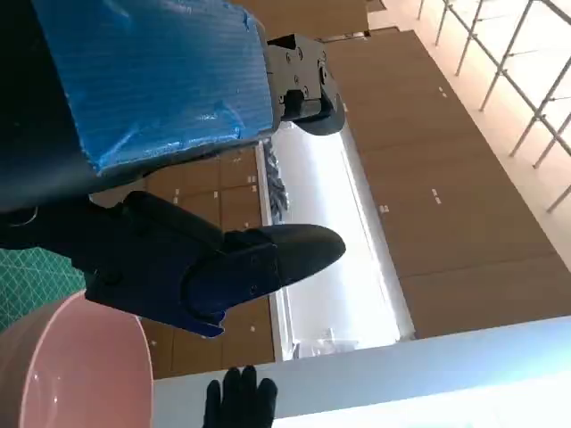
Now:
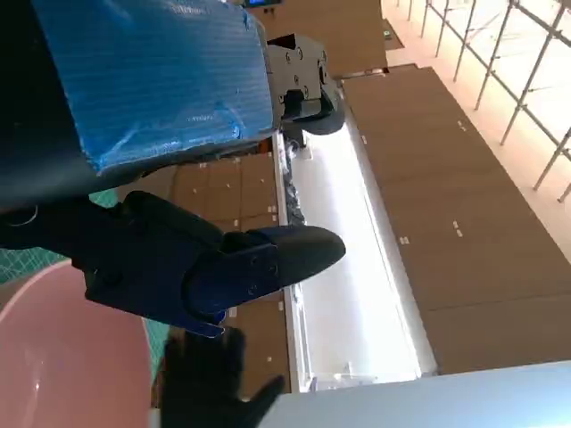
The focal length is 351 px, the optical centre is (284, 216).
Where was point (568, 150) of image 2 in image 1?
[545, 116]
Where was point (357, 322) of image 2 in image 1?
[338, 290]
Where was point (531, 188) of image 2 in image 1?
[508, 155]
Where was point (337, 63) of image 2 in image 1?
[317, 27]
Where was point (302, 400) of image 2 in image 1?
[284, 369]
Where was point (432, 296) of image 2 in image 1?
[411, 263]
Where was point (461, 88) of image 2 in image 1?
[443, 53]
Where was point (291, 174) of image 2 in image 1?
[271, 143]
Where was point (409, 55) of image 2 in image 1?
[391, 17]
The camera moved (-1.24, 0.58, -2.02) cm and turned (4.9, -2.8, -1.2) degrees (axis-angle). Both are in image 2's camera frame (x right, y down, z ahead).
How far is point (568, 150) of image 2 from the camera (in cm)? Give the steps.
Match in image 1: (545, 116)
Lens distortion: small
Without the rotation = (545, 116) rotated by (-4.9, 2.8, 1.2) degrees = (569, 150)
Parallax in x = 569 - 568 = 1 px, too small to triangulate
Estimated depth: about 294.2 cm
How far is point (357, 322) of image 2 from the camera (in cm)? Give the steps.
Match in image 1: (338, 290)
Lens distortion: small
Without the rotation = (338, 290) rotated by (-4.9, 2.8, 1.2) degrees = (355, 324)
Parallax in x = 355 - 357 = -2 px, too small to triangulate
Estimated depth: about 217.0 cm
